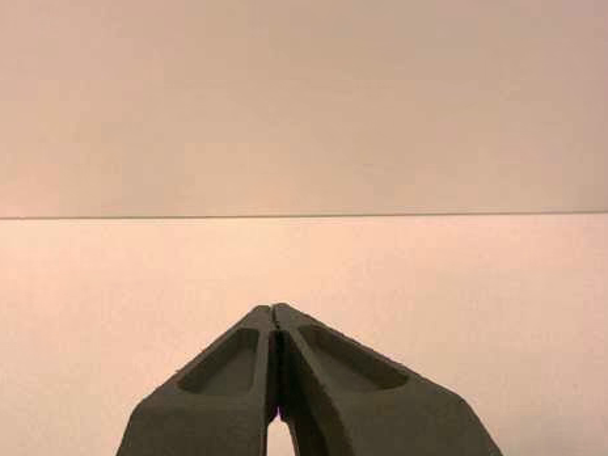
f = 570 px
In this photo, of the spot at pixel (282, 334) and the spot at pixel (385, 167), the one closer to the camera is the spot at pixel (282, 334).
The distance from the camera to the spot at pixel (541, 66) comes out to 0.618 m.
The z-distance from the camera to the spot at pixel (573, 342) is 0.601 m.
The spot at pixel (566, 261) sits 0.692 m from the camera.
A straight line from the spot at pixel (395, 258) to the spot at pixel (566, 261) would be 0.202 m long.
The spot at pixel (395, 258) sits 0.659 m from the camera.
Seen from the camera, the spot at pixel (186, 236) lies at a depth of 0.639 m.
